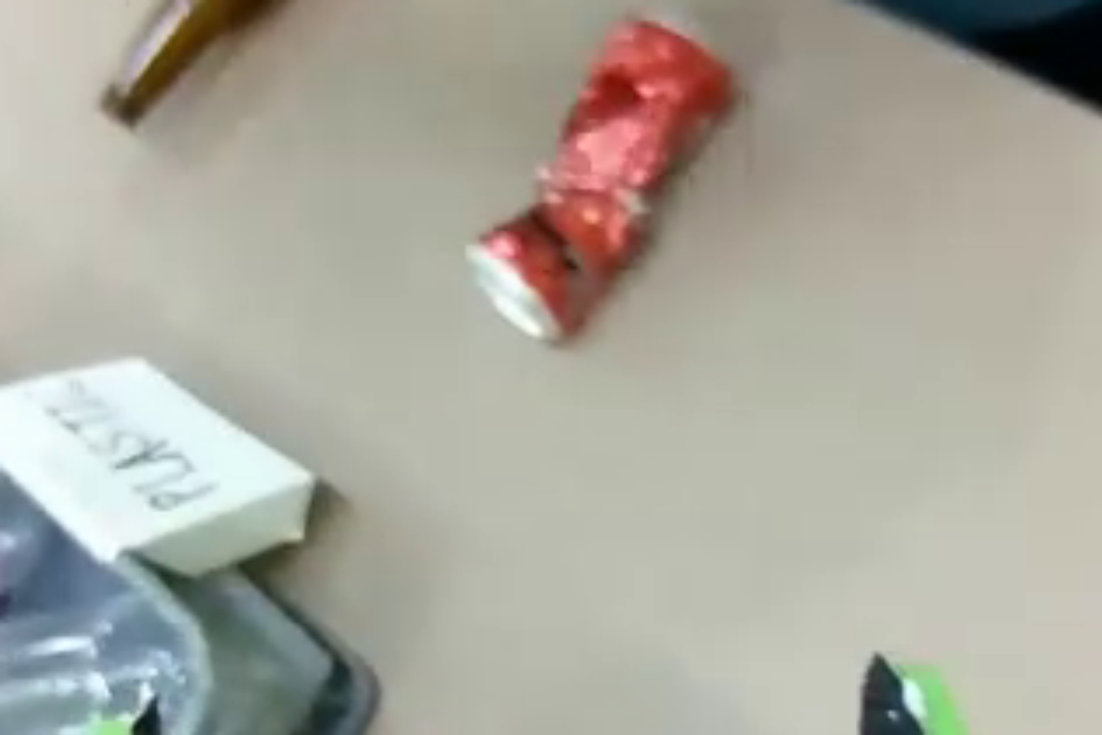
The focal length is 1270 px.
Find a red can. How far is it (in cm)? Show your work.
Location: (655, 92)
Endpoints: (513, 319), (692, 38)
Apparent size = √((692 - 513)² + (319 - 38)²) = 333 px
Real size ≈ 13.2 cm
Depth = focal length · real size / apparent size = 1270 · 13.2 / 333 = 50.3 cm
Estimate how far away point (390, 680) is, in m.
0.491
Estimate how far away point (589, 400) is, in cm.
49.7
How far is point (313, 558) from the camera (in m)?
0.524
